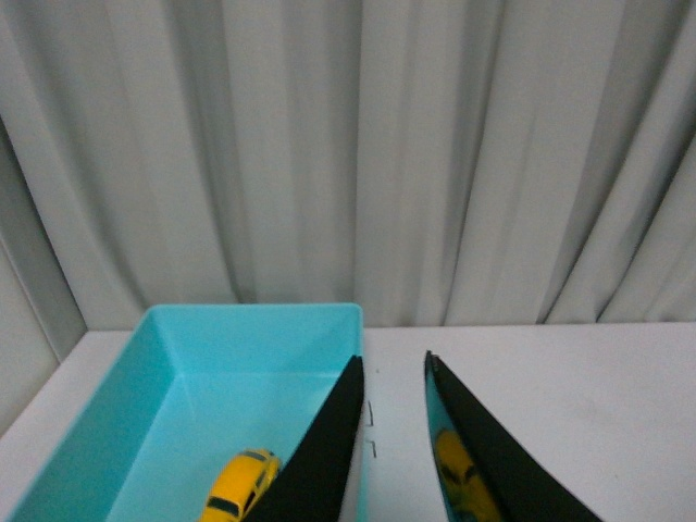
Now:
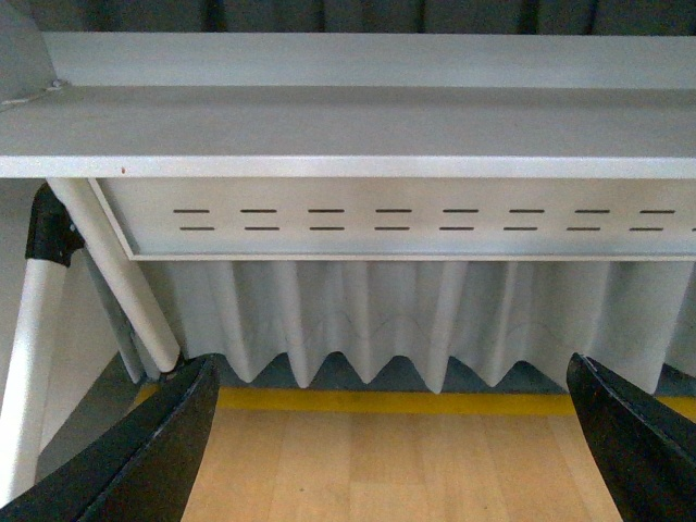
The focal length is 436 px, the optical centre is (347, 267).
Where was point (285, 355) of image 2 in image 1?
hidden
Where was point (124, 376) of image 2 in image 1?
hidden
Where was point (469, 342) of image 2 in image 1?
hidden
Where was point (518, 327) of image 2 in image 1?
hidden
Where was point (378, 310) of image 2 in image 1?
hidden
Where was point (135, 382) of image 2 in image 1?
hidden
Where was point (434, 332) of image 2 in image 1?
hidden
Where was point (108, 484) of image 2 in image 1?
on the gripper
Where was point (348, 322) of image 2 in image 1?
hidden
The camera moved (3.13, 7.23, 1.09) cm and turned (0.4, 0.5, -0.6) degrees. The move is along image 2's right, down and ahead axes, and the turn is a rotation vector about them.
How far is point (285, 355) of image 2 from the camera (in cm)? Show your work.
Match in image 1: hidden, so can't triangulate
Estimated depth ≈ 81.2 cm
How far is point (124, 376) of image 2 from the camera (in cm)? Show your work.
Match in image 1: hidden, so can't triangulate
Estimated depth ≈ 74.1 cm
